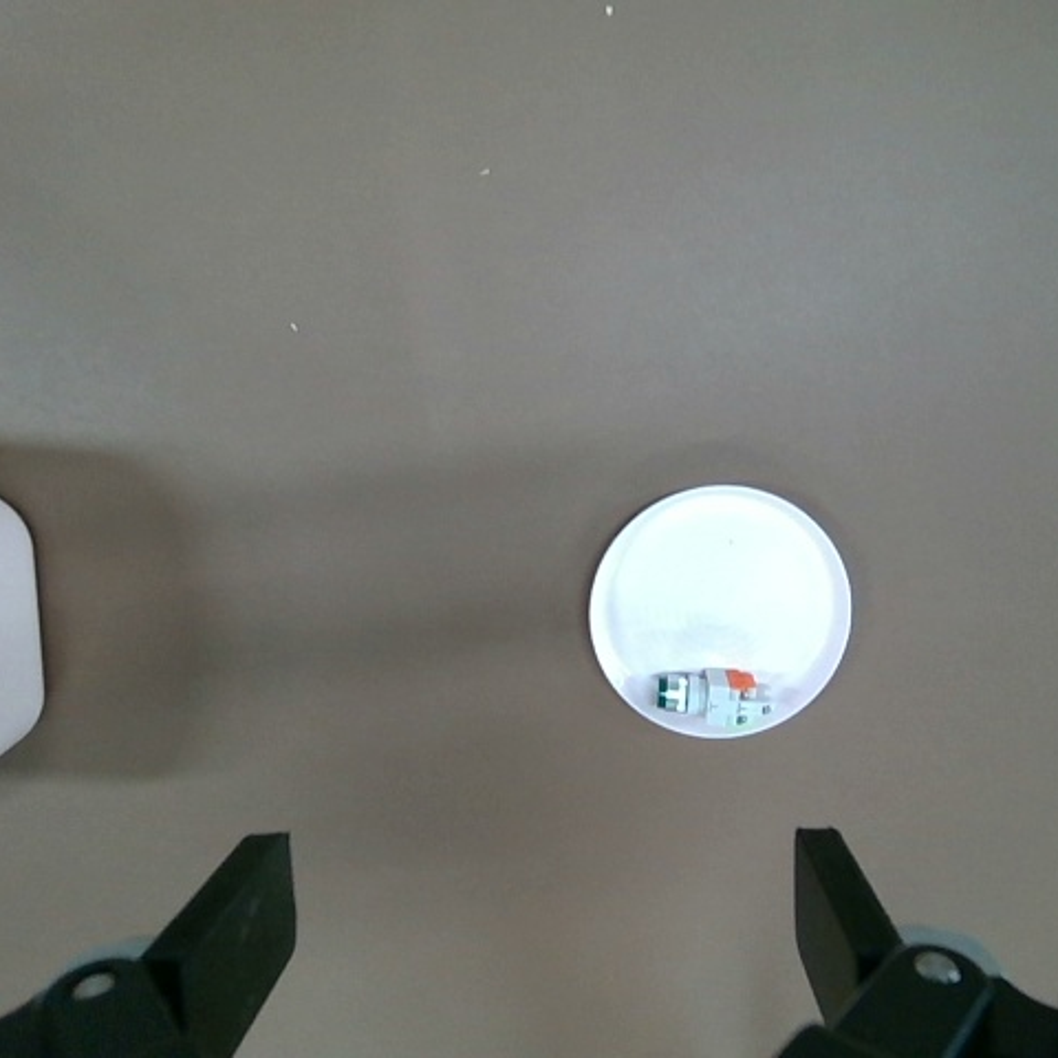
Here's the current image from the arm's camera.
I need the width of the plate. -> Approx. 185mm
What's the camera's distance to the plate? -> Approx. 611mm
